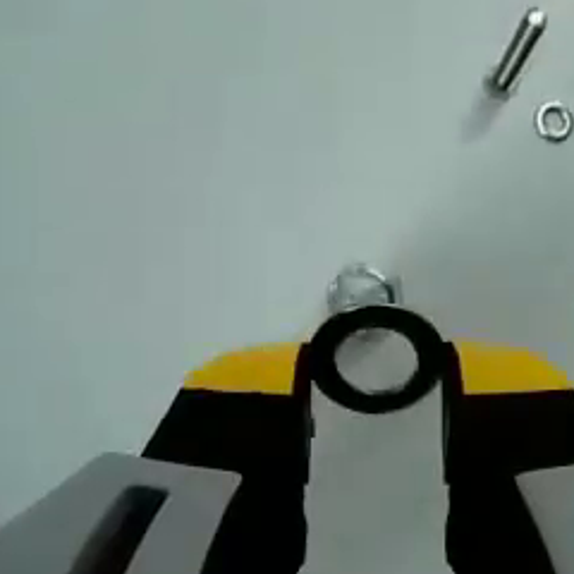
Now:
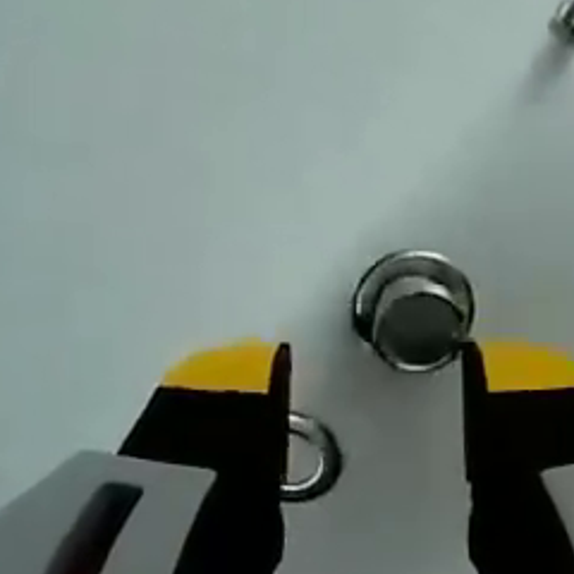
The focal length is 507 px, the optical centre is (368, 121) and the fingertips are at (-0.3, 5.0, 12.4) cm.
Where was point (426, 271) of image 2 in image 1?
[382, 284]
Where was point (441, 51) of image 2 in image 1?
[394, 103]
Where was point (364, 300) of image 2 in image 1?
[329, 311]
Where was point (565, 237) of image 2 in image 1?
[491, 257]
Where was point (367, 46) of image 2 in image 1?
[337, 97]
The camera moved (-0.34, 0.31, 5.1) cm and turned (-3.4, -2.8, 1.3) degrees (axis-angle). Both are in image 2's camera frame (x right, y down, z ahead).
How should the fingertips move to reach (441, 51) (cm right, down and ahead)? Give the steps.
In image 1: (394, 103)
Lens distortion: small
Without the rotation = (394, 103) rotated by (3.4, 2.8, -1.3) degrees = (418, 72)
Shift in x = 418 - 441 = -23 px
Pixels from centre = 418 - 368 = 50 px
Depth = (focal length * move right - pixels from centre * move ahead) / shift = (507 * (-0.34) - 50 * 5.1) / (-23) = (-172.38 - 255) / (-23) = -427.38 / (-23) = 18.6 cm
Right of the camera = (x - centre x) * depth / focal length = (441 - 368) * 18.6 / 507 = 2.7 cm
Down from the camera = (y - centre y) * depth / focal length = (51 - 121) * 18.6 / 507 = -2.6 cm
From the fingertips = (right, down, depth) - fingertips = (2.7, -2.6, 18.6) - (-0.3, 5.0, 12.4) = (3.0, -7.6, 6.2) cm
Between the fingers? no
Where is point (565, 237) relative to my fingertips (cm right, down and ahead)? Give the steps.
In image 1: (491, 257)
Lens distortion: too large to triangulate
Depth ≈ 15.9 cm
Right of the camera ≈ 6.6 cm
Down from the camera ≈ 3.9 cm
From the fingertips = (right, down, depth) - fingertips = (6.6, 3.9, 15.9) - (-0.3, 5.0, 12.4) = (6.9, -1.1, 3.5) cm
Between the fingers? no
